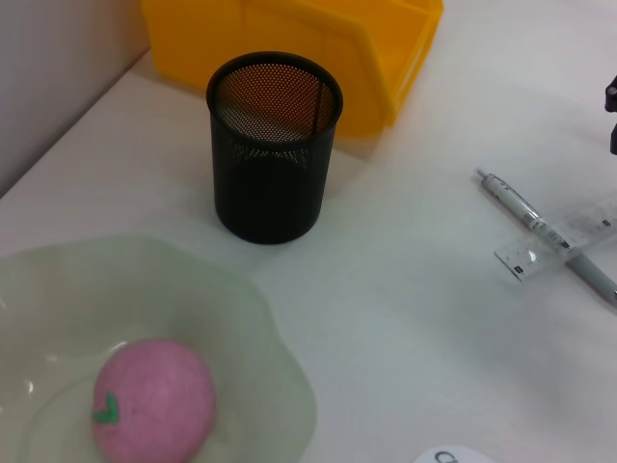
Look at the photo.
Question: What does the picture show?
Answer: A white tabletop holds a pale green bowl with a round pink object in it, a black mesh cup, a yellow bin, a pen and a clear ruler.

Question: Is the distance from the camera to the spot at 509,399 smaller than the distance from the camera to the spot at 110,18?
Answer: yes

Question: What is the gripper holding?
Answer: The gripper doesn't appear to be holding anything.

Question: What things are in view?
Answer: Bowl, round pink object, black mesh cup, yellow bin, pen, clear ruler, white object with dark marking, partly visible black object

